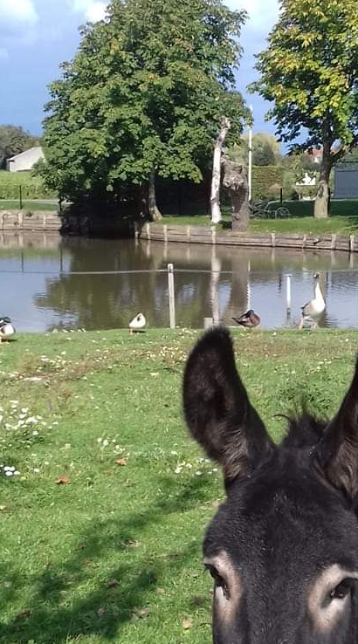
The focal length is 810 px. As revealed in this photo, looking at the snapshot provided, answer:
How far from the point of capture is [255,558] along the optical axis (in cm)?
266

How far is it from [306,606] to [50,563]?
488 cm

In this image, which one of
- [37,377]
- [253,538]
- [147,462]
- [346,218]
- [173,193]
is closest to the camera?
[253,538]

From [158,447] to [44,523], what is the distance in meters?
2.34

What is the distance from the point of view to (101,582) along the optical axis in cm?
675

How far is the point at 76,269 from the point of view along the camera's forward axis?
44755 millimetres

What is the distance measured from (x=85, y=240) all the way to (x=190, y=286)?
32.0m

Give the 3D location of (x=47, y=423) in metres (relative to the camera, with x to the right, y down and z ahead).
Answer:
(-1.74, 1.35, 10.73)

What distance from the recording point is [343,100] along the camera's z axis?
59.2 metres

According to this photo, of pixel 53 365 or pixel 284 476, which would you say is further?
pixel 53 365

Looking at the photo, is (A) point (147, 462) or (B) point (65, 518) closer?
(B) point (65, 518)

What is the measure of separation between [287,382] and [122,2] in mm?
61526

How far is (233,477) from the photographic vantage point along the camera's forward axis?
10.1ft

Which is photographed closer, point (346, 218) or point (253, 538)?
point (253, 538)

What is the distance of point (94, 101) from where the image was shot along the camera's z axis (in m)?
62.1

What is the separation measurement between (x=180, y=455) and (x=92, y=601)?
339cm

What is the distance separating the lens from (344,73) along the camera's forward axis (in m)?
60.3

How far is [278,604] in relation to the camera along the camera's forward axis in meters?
2.59

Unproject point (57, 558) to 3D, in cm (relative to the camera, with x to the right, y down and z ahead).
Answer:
(-109, 212, 718)

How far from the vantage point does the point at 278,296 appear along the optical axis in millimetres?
32733

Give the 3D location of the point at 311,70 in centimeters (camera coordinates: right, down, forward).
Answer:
(949, -1798, 5997)

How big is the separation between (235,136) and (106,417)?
60.8 m

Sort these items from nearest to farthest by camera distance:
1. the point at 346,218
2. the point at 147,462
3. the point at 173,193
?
the point at 147,462
the point at 346,218
the point at 173,193
